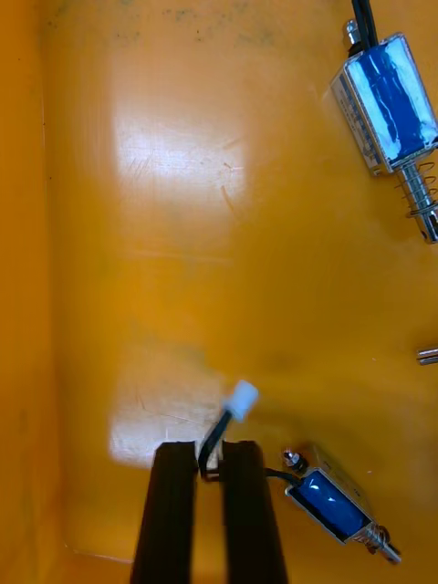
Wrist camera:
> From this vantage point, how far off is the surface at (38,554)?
5.5 inches.
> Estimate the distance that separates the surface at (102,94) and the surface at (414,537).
7.4 inches.
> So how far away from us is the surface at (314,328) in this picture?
4.6 inches.
